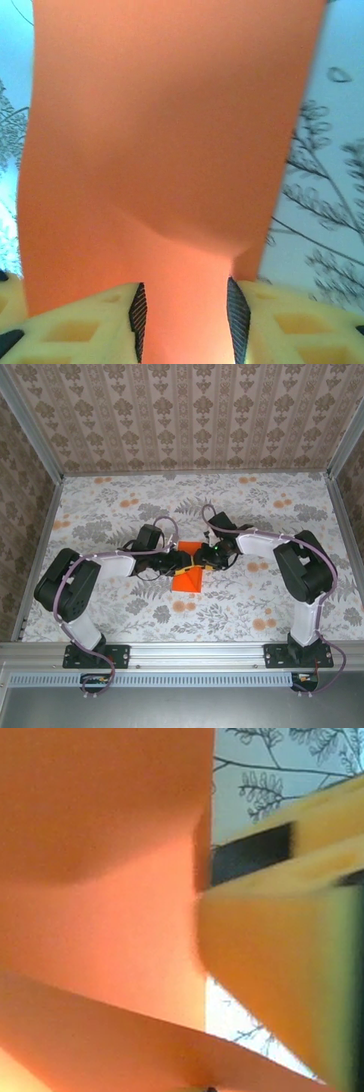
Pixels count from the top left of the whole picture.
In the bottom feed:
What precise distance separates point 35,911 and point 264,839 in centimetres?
5.2

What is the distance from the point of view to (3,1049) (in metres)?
0.114

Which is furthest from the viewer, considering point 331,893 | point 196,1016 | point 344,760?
point 344,760

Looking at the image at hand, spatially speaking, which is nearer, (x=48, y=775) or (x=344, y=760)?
(x=48, y=775)

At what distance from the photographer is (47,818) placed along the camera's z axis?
4.37 inches

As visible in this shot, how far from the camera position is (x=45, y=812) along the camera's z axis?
11.0 centimetres

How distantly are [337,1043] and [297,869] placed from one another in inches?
1.14

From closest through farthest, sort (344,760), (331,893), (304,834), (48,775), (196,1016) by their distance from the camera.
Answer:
(331,893)
(48,775)
(304,834)
(196,1016)
(344,760)

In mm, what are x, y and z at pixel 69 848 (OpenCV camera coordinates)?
(-21, -12, 116)

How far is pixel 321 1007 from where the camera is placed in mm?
86

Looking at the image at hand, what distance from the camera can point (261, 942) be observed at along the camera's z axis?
93 millimetres

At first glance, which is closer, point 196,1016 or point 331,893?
point 331,893

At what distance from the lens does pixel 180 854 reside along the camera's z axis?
0.450 ft

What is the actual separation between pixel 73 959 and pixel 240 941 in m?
0.040

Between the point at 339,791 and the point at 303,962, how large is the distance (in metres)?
0.064

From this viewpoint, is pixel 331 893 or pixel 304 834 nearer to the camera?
pixel 331 893

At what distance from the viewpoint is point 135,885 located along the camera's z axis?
0.426 ft

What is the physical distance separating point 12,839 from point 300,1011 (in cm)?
5.7

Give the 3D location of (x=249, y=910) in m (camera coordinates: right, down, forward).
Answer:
(0.011, 0.000, 0.093)

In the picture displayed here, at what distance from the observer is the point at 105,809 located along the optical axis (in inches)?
4.71

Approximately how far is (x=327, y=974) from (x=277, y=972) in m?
0.011

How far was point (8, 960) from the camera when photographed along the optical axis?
0.367ft

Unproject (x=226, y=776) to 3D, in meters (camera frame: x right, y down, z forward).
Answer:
(0.011, -0.033, 0.143)
